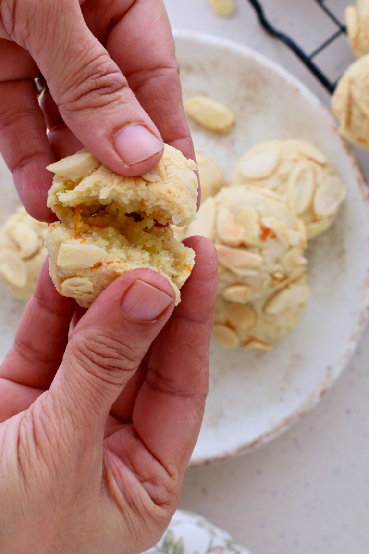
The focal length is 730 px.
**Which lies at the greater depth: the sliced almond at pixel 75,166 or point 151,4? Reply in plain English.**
The more distant is point 151,4.

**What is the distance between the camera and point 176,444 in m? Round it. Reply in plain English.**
I'd estimate 0.23 metres.

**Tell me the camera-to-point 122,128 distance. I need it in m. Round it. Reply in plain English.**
0.21 metres.

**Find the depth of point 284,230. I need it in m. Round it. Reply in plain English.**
It's about 0.31 metres away.

